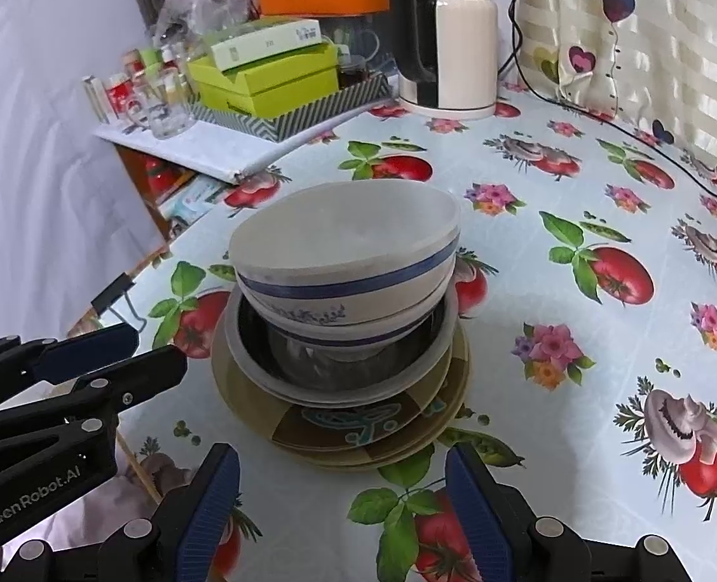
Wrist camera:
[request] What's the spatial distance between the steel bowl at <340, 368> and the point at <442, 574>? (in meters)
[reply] 0.127 m
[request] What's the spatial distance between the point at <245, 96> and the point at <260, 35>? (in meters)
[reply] 0.095 m
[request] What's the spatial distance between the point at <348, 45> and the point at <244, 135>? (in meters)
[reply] 0.260 m
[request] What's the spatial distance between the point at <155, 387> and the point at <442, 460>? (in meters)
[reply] 0.161 m
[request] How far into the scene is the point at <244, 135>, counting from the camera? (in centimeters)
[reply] 54.0 cm
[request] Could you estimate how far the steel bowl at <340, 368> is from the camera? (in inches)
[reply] 8.0 in
